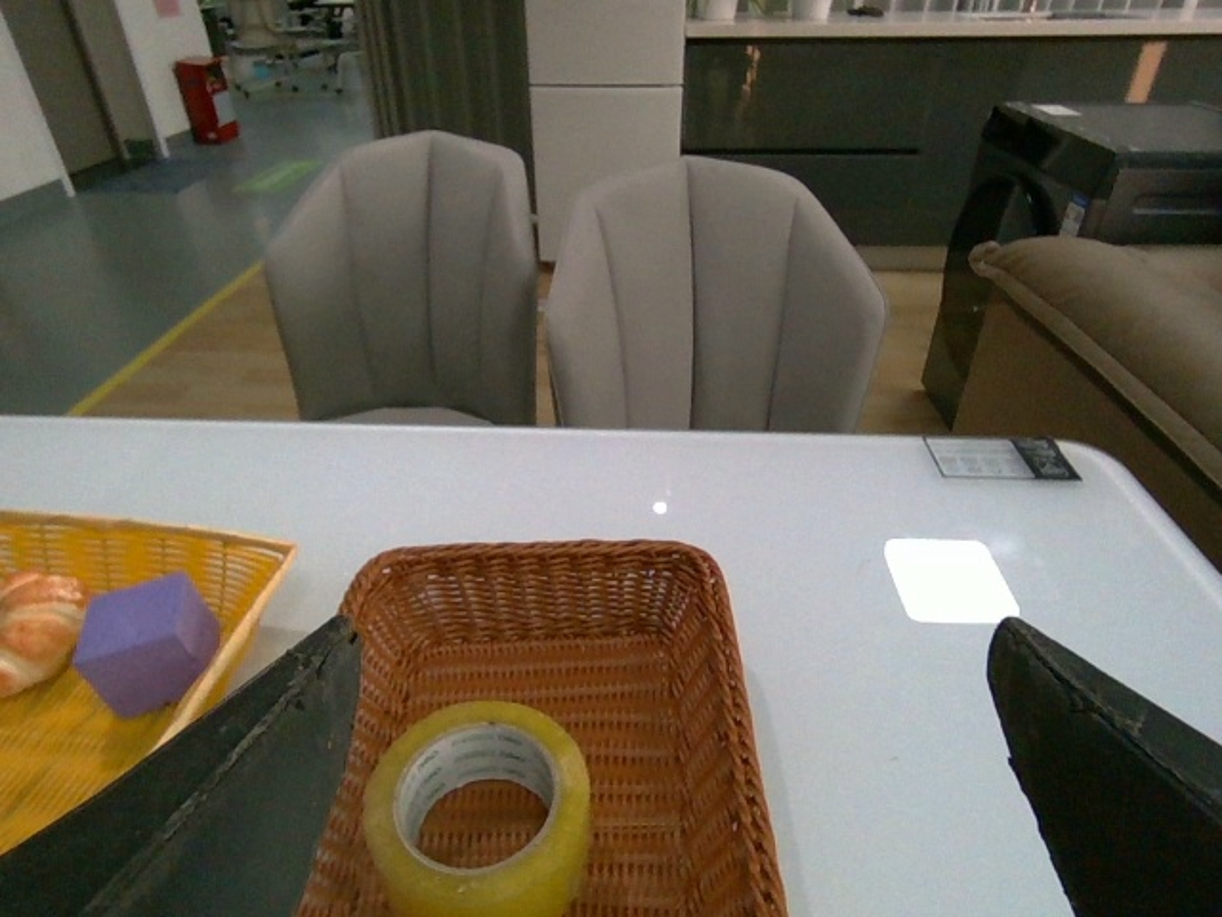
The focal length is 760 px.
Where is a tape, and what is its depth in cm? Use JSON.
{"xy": [482, 740], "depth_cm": 41.1}
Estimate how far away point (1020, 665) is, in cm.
9.2
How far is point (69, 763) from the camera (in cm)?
46.3
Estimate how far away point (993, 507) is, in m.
0.715
